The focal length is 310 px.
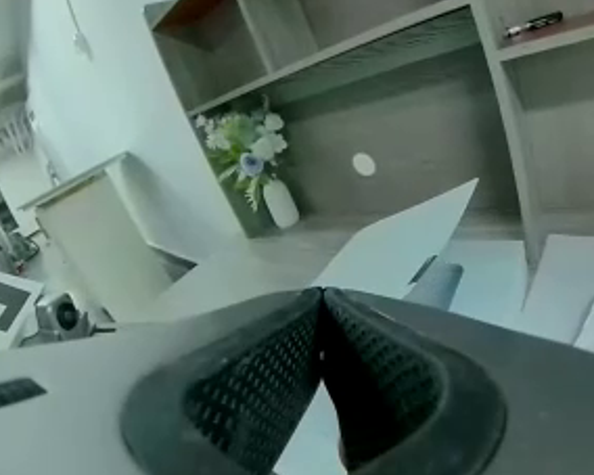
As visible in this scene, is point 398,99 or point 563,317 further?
point 398,99

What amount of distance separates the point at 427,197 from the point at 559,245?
0.810 ft

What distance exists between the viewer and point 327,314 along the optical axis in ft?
0.374

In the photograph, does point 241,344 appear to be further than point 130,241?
No

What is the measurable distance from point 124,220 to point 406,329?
1314mm

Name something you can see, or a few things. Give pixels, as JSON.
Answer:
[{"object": "pale sheet", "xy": [406, 239]}]

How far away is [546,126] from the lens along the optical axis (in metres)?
0.340

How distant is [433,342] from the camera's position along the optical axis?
3.24 inches

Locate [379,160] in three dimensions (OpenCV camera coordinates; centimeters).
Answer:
(15.5, -14.1, 56.6)

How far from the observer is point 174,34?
0.596m

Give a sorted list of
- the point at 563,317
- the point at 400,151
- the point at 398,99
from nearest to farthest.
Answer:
the point at 563,317 < the point at 398,99 < the point at 400,151

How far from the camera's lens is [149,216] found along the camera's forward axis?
1817 millimetres

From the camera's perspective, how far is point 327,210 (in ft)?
2.466

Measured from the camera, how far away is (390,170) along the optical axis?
566 millimetres

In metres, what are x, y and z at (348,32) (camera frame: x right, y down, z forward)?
(0.081, -0.329, 0.433)

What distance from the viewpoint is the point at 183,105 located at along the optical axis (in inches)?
25.50

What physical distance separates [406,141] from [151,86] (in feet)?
2.987

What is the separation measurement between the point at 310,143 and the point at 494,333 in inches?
24.10
